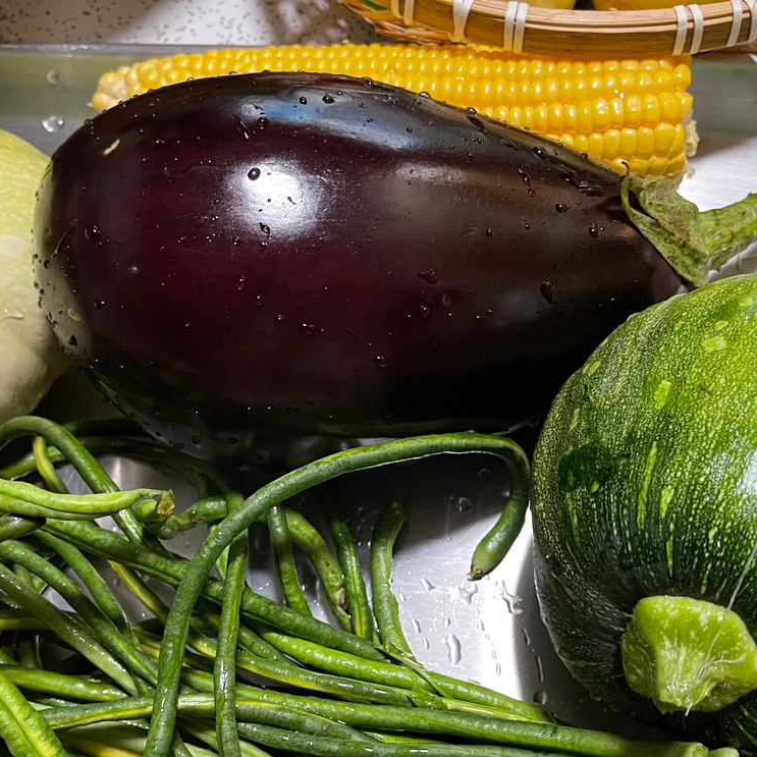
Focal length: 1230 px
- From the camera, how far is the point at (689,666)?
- From the lens, the point at (689,666) is about 12.0 in away.
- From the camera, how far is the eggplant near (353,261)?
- From the lens, the eggplant near (353,261) is about 13.7 in away.
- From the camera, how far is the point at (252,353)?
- From the lens, the point at (252,353) is about 13.9 in away.
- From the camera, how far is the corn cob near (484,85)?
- From the lens, the corn cob near (484,85) is about 16.0 in away.
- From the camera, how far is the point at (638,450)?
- From the lens, the point at (638,450) is about 12.5 in away.
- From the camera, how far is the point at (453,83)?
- From the lens, the point at (453,83) is about 16.0 in away.
